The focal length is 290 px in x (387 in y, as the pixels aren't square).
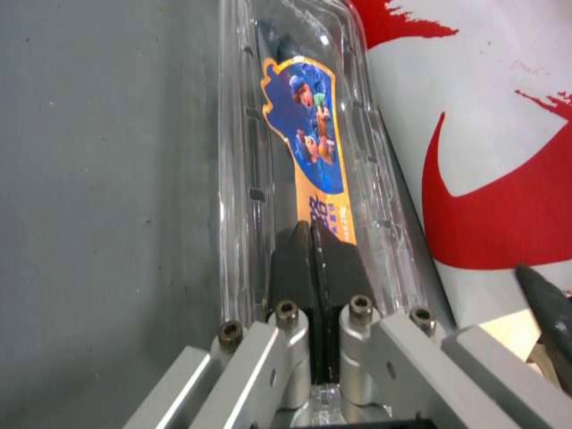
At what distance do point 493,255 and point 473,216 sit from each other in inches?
1.01

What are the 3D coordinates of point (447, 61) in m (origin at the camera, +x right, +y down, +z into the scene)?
(0.133, -0.097, 0.236)

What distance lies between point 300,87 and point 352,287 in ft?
0.365

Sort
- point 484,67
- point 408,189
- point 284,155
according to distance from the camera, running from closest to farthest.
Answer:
point 284,155, point 484,67, point 408,189

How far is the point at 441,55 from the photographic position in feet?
0.789

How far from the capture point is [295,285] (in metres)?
0.107

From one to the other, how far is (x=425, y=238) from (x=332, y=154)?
0.479ft

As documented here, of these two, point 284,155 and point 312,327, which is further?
point 284,155

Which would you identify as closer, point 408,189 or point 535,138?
point 535,138

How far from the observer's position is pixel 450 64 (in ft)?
0.768

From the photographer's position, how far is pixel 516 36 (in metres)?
0.197

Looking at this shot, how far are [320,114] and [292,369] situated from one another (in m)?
0.121

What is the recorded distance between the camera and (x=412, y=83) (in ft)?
0.871

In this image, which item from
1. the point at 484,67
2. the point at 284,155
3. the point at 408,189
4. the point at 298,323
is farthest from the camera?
the point at 408,189

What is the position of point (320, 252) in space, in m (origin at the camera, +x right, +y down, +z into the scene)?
(0.015, 0.011, 0.120)

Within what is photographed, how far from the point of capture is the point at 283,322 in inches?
3.67

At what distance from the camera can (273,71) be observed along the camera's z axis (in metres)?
0.181

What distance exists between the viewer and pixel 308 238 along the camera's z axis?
131 millimetres

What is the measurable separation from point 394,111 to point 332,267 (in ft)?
0.706

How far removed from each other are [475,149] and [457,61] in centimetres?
5.5

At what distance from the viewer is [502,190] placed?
21.0 centimetres

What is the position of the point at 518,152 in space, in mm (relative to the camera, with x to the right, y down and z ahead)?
(163, -34, 201)
